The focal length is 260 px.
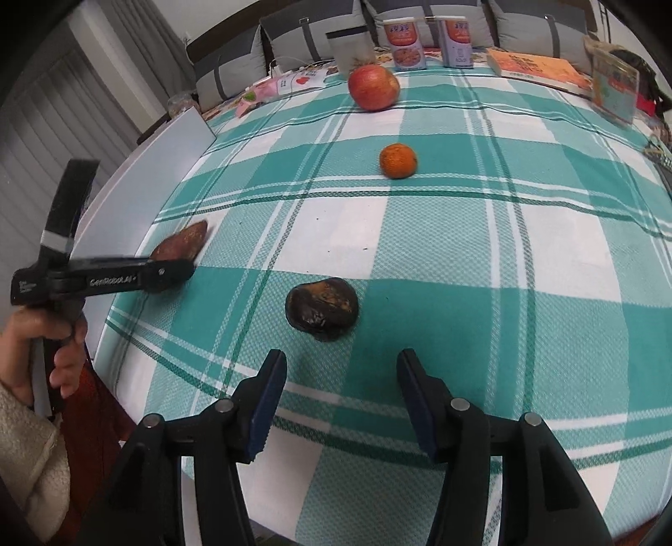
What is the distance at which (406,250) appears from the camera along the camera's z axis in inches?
6.33

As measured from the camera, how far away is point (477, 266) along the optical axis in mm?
139

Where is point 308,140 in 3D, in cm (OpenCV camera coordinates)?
(-3.9, -18.4, 28.1)

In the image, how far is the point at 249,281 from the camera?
0.624 feet

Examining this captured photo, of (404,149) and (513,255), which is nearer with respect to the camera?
(513,255)

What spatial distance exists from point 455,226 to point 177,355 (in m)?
0.234

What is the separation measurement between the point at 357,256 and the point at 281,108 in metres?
0.429

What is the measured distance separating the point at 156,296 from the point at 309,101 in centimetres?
41.0

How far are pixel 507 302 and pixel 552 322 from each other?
32 mm

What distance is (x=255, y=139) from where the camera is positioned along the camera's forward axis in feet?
1.155

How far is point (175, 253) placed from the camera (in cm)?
20.9

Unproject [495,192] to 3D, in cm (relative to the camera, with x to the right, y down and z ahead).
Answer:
(11.9, -7.4, 16.1)

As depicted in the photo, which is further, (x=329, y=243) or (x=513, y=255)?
(x=329, y=243)

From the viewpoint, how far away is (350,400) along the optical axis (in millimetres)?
126

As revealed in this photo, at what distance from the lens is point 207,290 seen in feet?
0.664

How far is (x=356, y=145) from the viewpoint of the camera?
0.794 ft

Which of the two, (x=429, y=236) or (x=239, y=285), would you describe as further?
(x=239, y=285)
